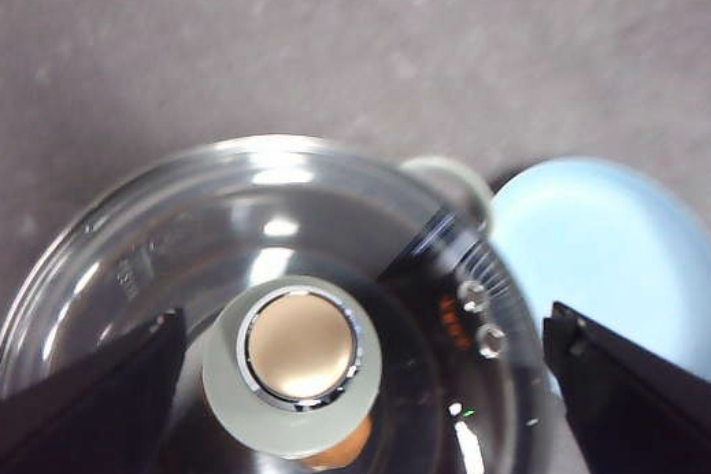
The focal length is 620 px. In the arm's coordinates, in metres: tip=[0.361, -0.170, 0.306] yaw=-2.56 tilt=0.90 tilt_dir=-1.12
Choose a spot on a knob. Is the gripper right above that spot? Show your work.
Knob: at (303, 350)
Going straight down, the gripper lands at: (318, 423)
Error right in the picture: about -0.007 m
Error up in the picture: about 0.024 m
Picture right, in the arm's axes = (cos(yaw), sin(yaw)) = (cos(-2.56), sin(-2.56)) = (-0.836, -0.549)
Picture up, in the arm's axes = (-sin(yaw), cos(yaw)) = (0.549, -0.836)
Move = error right * picture right + error up * picture up = -0.007 * (-0.836, -0.549) + 0.024 * (0.549, -0.836) = (0.019, -0.016) m
Goal = tip + move = (0.361, -0.170) + (0.019, -0.016) = (0.380, -0.186) m
Length of the move = sqrt(0.019^2 + (-0.016)^2) = 0.025 m
Lined up (within 0.02 m)? 0.025 >= 0.02, so no
